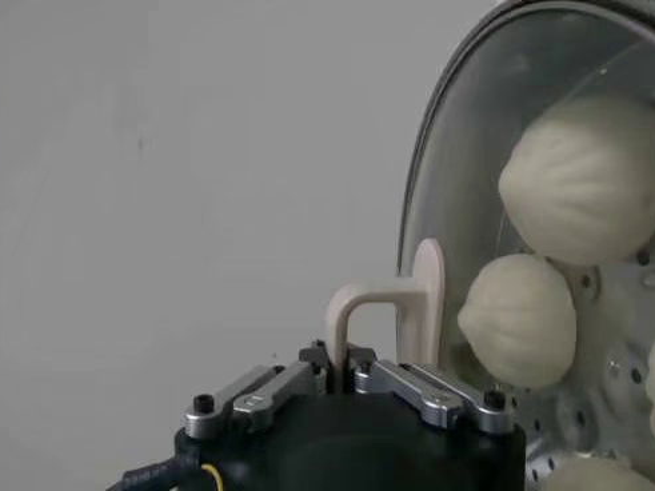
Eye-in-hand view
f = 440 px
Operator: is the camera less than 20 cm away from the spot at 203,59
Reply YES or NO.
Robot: NO
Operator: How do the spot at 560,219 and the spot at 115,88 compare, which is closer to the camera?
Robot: spot at 560,219
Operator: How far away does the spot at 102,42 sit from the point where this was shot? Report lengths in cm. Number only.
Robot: 44.3
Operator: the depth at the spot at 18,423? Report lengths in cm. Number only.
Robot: 47.2
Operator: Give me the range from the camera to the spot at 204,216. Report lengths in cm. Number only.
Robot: 46.5
